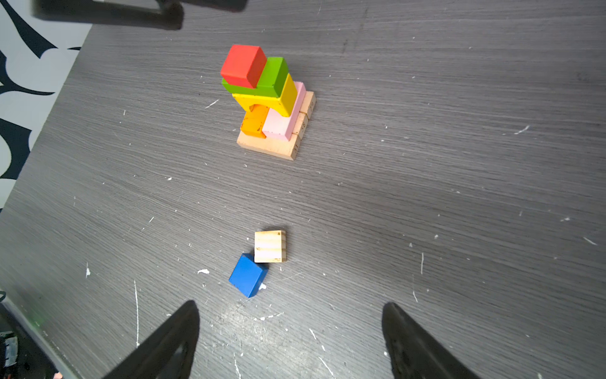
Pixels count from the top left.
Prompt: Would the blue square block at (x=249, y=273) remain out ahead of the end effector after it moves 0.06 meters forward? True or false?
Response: true

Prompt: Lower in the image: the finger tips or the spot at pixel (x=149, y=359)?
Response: the spot at pixel (x=149, y=359)

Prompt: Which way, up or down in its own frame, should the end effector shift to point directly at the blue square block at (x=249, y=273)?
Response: down

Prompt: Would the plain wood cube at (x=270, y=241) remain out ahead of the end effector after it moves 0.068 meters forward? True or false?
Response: true

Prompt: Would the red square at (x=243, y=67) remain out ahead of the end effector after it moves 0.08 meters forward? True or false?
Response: true

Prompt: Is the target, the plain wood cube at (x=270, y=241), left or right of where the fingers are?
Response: left

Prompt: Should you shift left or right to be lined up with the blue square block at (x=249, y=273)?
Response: left

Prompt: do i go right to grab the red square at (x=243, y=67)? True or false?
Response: false

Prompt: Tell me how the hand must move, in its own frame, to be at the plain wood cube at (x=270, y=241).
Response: left: 0.018 meters; down: 0.053 meters; forward: 0.110 meters

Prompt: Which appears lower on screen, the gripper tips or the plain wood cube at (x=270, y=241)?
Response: the gripper tips

